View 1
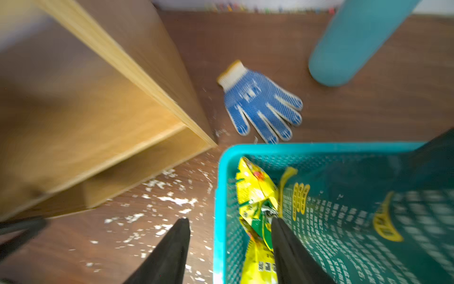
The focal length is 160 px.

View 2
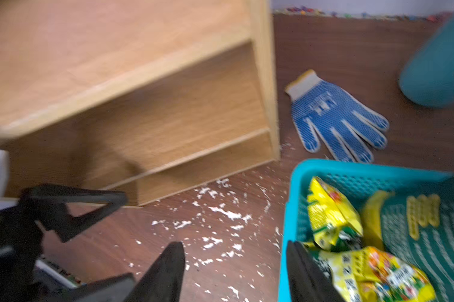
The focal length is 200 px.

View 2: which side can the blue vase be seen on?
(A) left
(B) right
(B)
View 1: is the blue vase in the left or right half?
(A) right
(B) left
(A)
